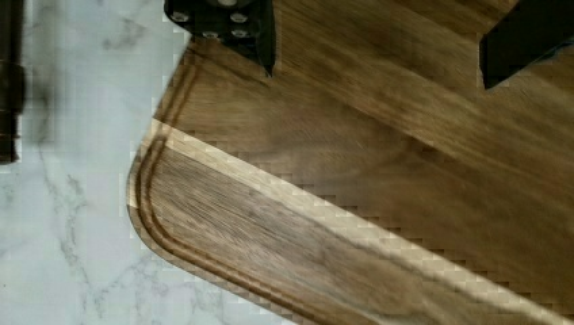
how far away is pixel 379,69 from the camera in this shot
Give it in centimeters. 32.1 cm
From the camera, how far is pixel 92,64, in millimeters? 318 mm
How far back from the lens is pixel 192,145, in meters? 0.307 m
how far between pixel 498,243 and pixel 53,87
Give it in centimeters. 36.0 cm
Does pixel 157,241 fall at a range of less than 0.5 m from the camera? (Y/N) Y
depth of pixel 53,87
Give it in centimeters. 31.5 cm
